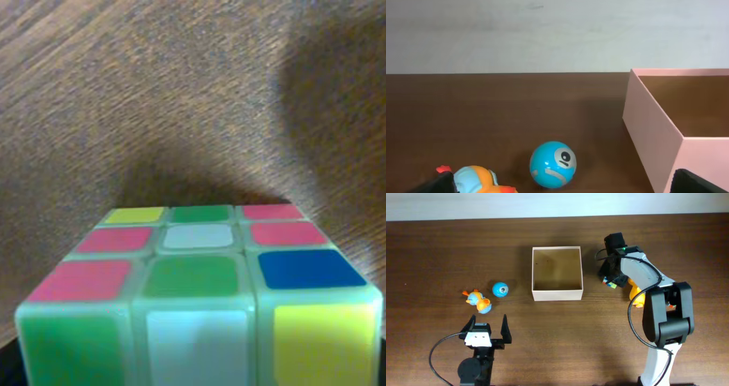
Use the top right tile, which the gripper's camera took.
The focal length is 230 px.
Find the distance between the blue ball at (553, 163) and the camera. I need it in cm. No need to be exact.
About 26 centimetres
Please tell me the depth of the point at (529, 189) as seen from the camera. I need it in cm. No need to be exact.
About 29 centimetres
In this image, is the point at (584, 81) over 40 centimetres away from the camera? True or false?
True
how far away is the blue ball at (553, 163) from the point at (584, 81)
I need it in cm. No need to be exact.
About 34 centimetres
Okay, how far behind the point at (673, 140) does the point at (416, 55) sit (cm)? No need to be exact.
About 36 centimetres
depth from camera for the point at (396, 7)
I need it in cm. No need to be exact.
About 54 centimetres
Could you work out the distance between the point at (401, 170) and the point at (673, 140) (cm)? No need to be exact.
About 36 centimetres
Is the camera more than 50 centimetres away from the point at (612, 151)? True or false?
False
